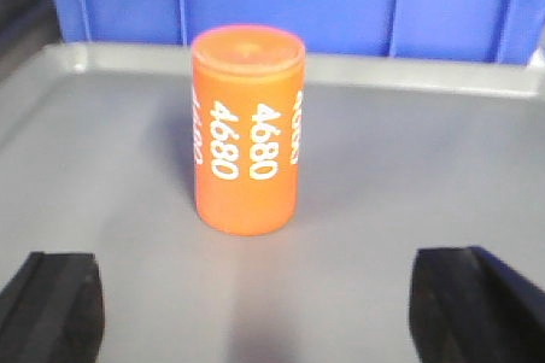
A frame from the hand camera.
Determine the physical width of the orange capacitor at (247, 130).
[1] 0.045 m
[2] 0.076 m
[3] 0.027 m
[1]
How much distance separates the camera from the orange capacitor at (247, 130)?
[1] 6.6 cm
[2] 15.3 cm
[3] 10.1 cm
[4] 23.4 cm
[4]
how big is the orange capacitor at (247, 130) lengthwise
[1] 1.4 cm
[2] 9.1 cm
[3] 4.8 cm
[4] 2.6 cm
[2]
